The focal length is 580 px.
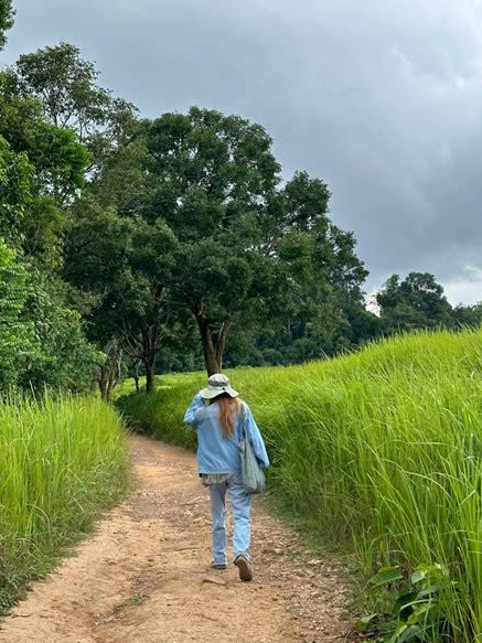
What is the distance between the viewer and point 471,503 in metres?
2.86

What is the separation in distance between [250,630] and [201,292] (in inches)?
642

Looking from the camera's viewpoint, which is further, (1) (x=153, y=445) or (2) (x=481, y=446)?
(1) (x=153, y=445)

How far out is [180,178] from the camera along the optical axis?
23004mm

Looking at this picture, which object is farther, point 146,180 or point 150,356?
point 150,356

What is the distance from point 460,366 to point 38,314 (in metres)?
8.86

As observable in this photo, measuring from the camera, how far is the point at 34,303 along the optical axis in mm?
12368

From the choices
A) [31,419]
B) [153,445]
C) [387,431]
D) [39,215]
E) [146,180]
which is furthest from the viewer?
[146,180]

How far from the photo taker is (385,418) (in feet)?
16.0

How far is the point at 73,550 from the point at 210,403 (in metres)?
2.06

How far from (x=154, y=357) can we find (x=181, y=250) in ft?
31.5

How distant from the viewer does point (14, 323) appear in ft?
35.3

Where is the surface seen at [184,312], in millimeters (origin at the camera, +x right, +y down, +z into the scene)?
(-2564, -406, 26239)

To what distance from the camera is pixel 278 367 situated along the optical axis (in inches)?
551

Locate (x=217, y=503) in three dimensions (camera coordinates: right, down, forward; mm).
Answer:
(-204, 1603, 5099)

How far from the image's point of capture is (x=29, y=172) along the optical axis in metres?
12.0

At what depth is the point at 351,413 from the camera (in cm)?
580

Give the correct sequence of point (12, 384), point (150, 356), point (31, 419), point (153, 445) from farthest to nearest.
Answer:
point (150, 356)
point (153, 445)
point (12, 384)
point (31, 419)

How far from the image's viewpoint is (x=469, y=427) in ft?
12.0

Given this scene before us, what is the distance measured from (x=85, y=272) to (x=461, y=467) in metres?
18.0

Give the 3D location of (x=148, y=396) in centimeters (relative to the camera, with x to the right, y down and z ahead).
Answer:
(-376, 304, 2342)

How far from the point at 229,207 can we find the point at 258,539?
1778 cm

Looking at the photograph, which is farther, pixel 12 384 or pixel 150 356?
pixel 150 356
